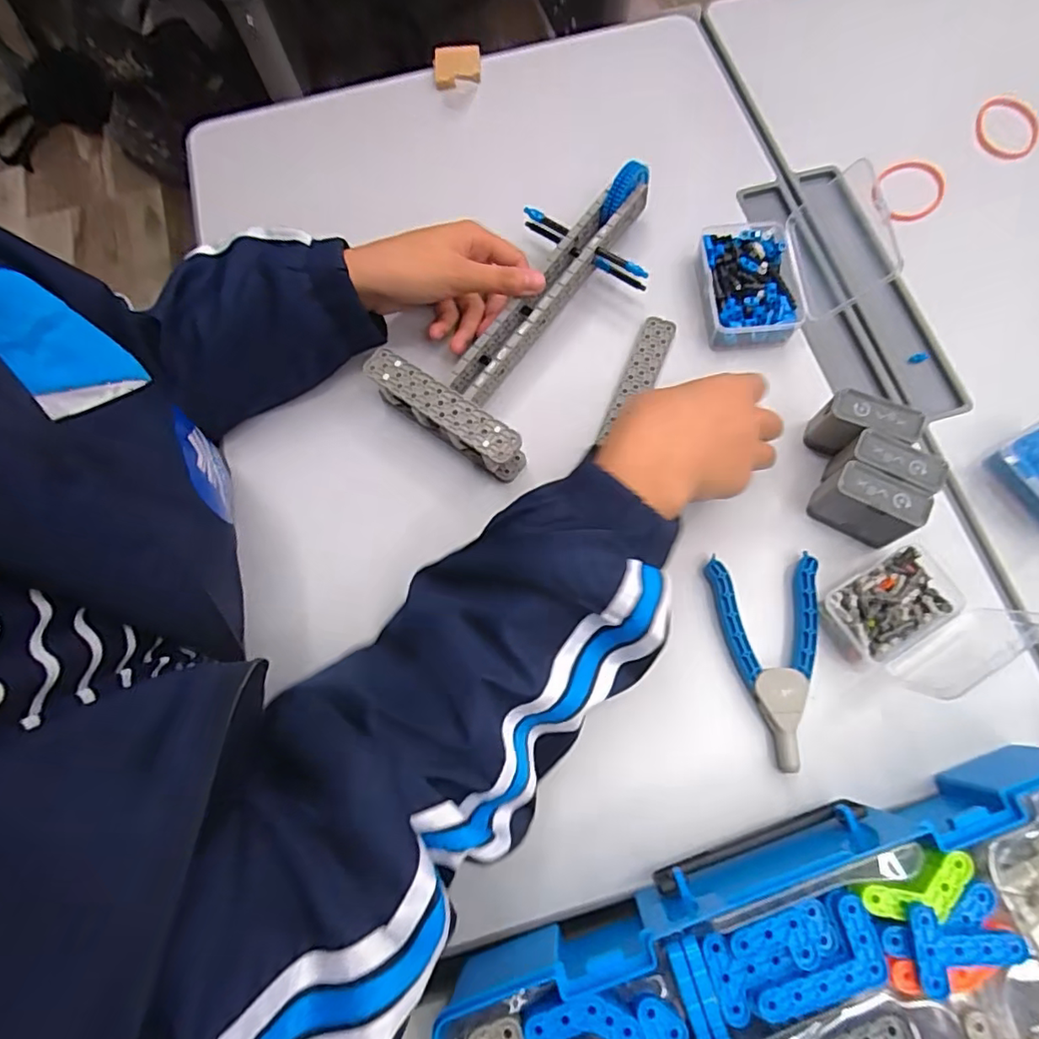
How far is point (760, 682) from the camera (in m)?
0.354
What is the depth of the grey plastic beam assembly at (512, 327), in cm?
42.7
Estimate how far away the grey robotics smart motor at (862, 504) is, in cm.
37.4
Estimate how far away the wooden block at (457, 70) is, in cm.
53.2
